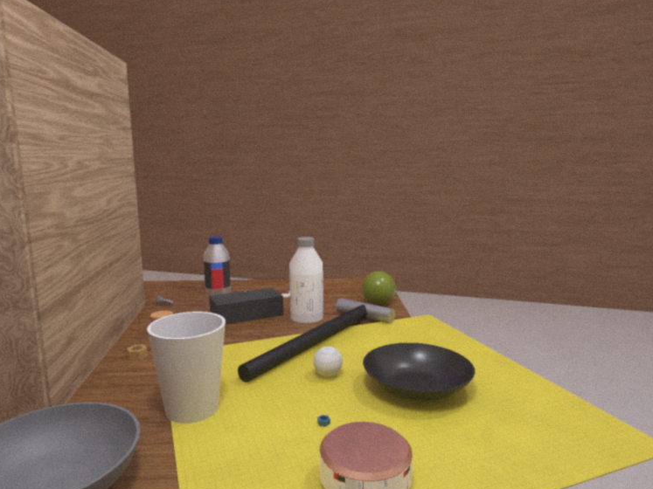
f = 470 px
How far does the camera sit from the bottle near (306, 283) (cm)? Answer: about 83.4 cm
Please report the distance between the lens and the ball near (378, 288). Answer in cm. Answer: about 91.2 cm
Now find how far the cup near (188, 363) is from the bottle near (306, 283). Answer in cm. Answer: about 35.0 cm
